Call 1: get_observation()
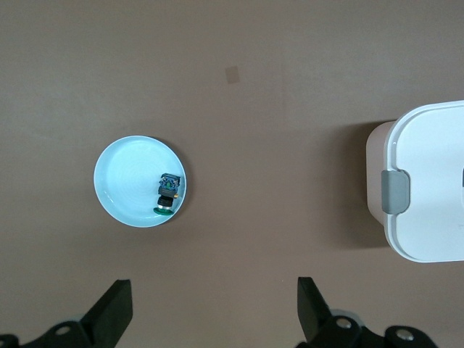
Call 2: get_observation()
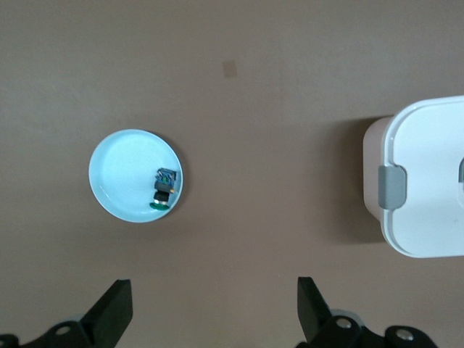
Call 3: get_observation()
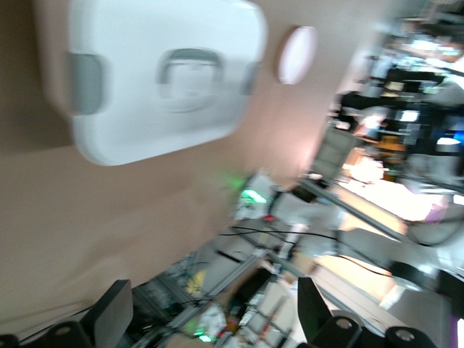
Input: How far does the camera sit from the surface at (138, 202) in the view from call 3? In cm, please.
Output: 69.8
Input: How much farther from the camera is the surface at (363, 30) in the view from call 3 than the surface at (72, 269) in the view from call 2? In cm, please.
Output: 77.6
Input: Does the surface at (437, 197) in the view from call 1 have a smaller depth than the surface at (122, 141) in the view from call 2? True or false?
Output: True.
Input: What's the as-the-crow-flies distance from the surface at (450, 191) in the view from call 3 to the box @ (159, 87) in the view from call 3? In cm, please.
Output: 44.7
